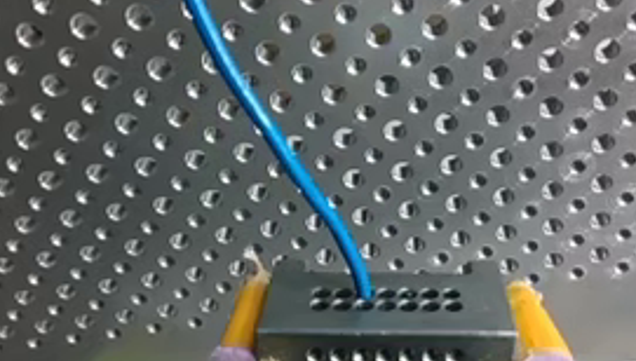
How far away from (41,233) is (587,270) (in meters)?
0.240

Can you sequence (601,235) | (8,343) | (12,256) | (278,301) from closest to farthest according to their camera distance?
(278,301)
(601,235)
(12,256)
(8,343)

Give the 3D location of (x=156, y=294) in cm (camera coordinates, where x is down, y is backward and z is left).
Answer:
(5.2, -33.2, 7.4)

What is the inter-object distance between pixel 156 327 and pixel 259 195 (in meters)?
0.098

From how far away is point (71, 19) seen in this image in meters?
0.254

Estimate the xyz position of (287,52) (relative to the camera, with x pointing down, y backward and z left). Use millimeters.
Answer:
(-46, -256, 11)

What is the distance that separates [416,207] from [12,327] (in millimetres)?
202

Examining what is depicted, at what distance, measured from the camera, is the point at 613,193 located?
0.935 feet

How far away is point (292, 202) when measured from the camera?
297mm

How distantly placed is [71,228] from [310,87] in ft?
0.408

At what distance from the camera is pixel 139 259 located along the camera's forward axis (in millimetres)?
319

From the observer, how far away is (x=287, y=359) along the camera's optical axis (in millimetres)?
113

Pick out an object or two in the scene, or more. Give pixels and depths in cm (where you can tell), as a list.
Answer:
- grey connector (383, 341): 10.9 cm
- blue cable (266, 127)

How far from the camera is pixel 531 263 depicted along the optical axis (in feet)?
1.016

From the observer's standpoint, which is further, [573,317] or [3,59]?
[573,317]

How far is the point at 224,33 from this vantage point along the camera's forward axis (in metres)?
0.254

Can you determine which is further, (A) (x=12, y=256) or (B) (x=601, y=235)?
(A) (x=12, y=256)

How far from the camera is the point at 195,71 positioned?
0.862 feet
